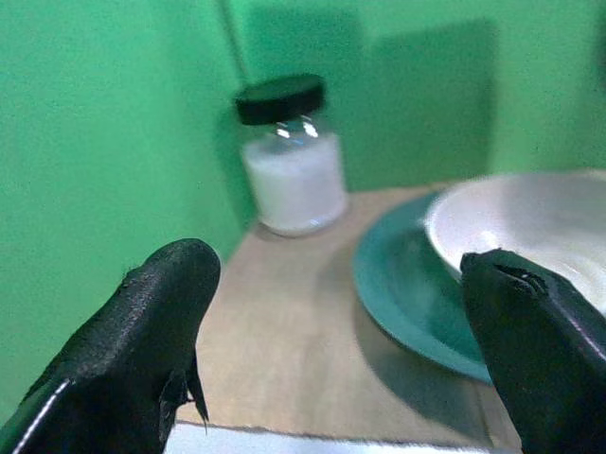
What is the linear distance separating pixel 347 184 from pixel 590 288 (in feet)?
0.957

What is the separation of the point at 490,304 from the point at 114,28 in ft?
1.051

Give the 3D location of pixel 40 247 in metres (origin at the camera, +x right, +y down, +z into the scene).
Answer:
(-0.160, 0.012, 0.231)

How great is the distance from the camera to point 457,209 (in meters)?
0.314

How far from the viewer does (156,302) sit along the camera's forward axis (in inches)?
2.74

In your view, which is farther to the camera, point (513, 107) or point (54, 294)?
point (513, 107)

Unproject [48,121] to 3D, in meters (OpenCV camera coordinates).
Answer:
(-0.160, -0.066, 0.238)

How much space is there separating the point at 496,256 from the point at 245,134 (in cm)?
34.1

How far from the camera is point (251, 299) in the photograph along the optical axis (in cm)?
35.6

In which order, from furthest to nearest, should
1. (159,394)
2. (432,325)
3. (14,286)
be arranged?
(432,325), (14,286), (159,394)

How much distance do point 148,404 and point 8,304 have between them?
0.203 meters

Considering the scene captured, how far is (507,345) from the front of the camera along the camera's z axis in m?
0.078

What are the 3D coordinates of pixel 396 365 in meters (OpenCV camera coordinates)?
(0.062, 0.096, 0.269)

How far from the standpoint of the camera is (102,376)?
2.23 inches

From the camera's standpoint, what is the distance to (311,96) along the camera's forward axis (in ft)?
1.206

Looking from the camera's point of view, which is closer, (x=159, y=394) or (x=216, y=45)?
(x=159, y=394)

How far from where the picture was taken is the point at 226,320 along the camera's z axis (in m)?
0.338

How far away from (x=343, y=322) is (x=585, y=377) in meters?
0.259

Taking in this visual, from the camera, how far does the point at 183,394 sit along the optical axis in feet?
0.257

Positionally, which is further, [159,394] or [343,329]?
[343,329]

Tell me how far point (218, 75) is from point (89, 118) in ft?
0.578

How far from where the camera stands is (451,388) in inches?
9.71

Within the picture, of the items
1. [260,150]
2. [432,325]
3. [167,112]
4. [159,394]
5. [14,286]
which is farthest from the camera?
[260,150]
